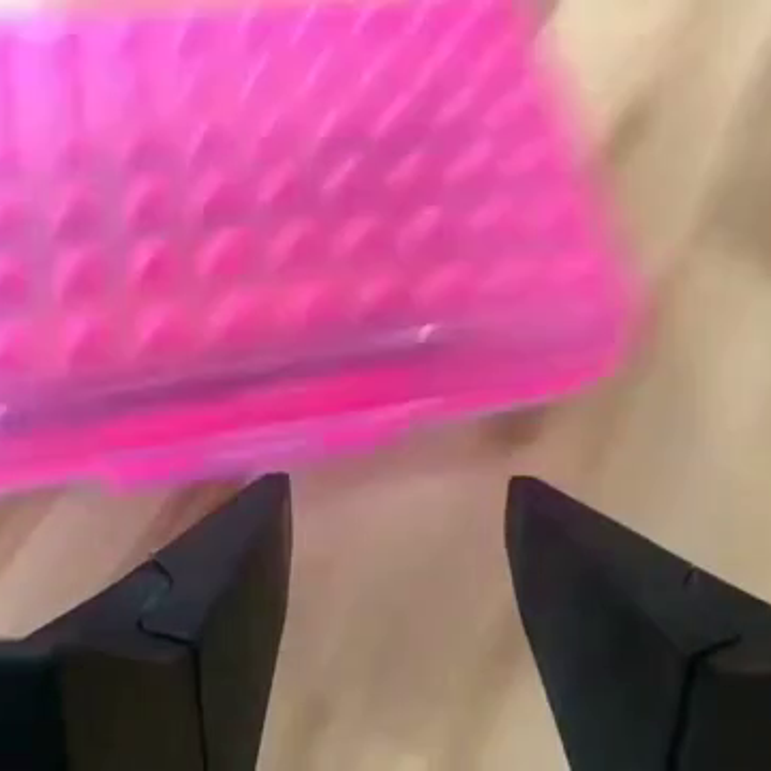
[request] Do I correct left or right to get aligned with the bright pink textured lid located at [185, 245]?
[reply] left
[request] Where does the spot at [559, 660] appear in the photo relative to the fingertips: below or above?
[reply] Below
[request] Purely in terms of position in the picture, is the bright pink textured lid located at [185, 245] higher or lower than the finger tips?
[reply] Higher
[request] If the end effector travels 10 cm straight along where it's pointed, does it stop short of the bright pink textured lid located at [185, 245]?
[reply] No
